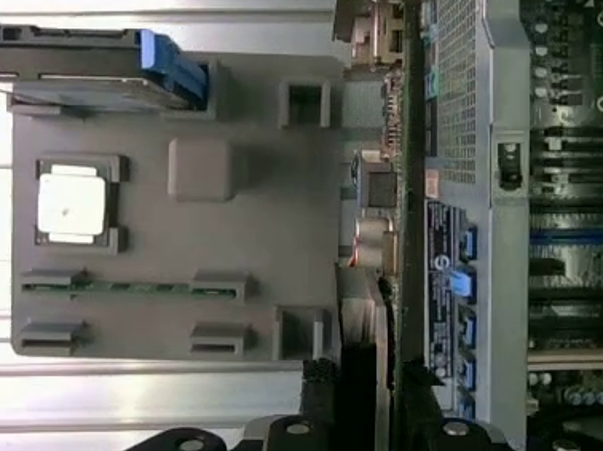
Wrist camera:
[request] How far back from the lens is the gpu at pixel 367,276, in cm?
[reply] 15.4 cm
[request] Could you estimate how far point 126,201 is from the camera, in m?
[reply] 0.430 m
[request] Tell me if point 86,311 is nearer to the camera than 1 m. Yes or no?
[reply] yes
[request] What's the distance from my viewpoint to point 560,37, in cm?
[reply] 39.5 cm
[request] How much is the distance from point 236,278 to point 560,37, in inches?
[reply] 10.5 in
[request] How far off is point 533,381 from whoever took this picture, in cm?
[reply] 41.5 cm
